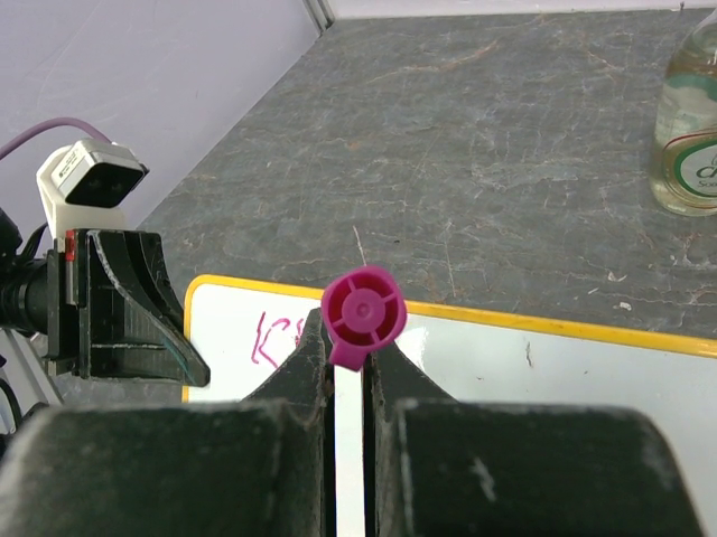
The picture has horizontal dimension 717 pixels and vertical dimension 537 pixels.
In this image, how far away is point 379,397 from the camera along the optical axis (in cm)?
8.7

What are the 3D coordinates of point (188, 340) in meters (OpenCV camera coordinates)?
(-0.111, 0.047, 0.289)

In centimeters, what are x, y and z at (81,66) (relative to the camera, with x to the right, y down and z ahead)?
(-37.4, -27.5, 58.8)

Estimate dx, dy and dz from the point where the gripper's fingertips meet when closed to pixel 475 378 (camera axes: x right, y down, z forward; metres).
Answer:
(0.054, 0.029, 0.039)

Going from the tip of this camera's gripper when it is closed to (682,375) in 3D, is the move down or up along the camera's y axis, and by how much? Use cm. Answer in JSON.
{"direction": "down", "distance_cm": 1.8}

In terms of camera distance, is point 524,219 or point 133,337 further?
point 524,219

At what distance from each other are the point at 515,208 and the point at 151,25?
1.920 ft

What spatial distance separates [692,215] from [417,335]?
25.7 cm

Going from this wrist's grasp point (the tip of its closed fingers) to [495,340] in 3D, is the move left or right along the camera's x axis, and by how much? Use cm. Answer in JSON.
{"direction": "right", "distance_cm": 6.1}

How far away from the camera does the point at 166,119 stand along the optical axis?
690 millimetres

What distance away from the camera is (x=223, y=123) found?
75.8 cm

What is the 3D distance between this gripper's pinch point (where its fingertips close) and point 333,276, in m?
0.28

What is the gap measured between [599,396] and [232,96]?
2.471 feet

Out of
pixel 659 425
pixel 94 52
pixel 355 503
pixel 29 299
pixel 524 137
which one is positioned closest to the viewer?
pixel 659 425

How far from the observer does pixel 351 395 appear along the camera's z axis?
222 mm

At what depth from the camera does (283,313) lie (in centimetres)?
24.7

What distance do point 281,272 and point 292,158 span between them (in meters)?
0.19

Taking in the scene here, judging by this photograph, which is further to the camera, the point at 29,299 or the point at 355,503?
the point at 29,299

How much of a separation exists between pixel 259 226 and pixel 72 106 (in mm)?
333

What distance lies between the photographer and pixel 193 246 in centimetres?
55.3

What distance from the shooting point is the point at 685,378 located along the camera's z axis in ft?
0.49

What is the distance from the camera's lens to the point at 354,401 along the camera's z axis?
22.1 cm

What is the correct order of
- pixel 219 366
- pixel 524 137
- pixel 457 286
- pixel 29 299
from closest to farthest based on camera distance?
pixel 219 366
pixel 29 299
pixel 457 286
pixel 524 137

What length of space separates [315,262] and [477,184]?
0.18 m

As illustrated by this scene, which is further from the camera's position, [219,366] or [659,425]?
[219,366]

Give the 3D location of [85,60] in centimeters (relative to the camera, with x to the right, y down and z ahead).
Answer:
(-36.9, -28.4, 58.9)

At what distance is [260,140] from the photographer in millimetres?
637
